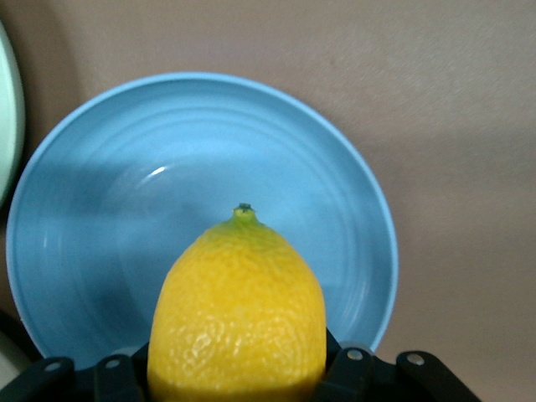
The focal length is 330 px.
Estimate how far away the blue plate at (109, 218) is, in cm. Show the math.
Physical span ~ 18.6 cm
Edge pixels: (7, 227), (388, 206)
Span in pixels = sqrt((388 - 7)**2 + (227 - 206)**2) = 382 px
Distance from the camera = focal length * physical span / span in pixels = 330 * 18.6 / 382 = 16.1 cm
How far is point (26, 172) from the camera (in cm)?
15.2
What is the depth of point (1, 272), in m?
0.192
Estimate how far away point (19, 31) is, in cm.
16.5
